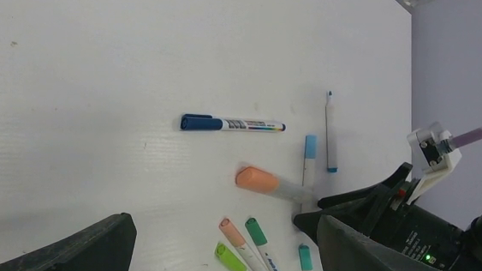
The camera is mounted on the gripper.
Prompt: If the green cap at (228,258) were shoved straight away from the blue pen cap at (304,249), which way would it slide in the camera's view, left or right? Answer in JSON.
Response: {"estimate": "left"}

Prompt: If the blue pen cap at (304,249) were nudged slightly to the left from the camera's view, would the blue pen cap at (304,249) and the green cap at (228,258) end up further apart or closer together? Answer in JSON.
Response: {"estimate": "closer together"}

